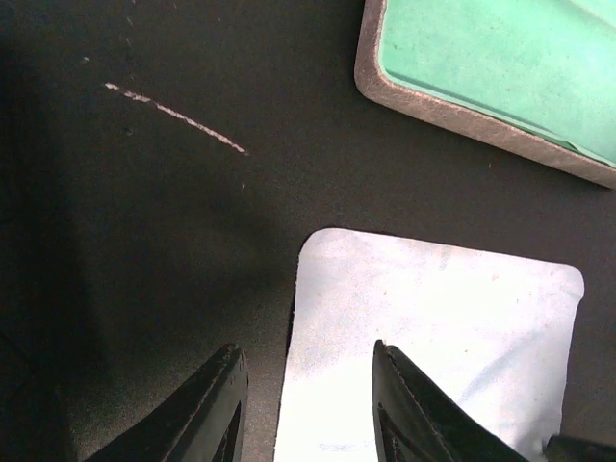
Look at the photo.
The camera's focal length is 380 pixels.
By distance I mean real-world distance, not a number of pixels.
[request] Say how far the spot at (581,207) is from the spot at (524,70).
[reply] approximately 2.8 inches
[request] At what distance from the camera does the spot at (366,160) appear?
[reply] approximately 5.2 inches
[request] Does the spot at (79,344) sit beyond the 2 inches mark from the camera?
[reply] yes
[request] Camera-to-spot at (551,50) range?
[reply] approximately 6.4 inches
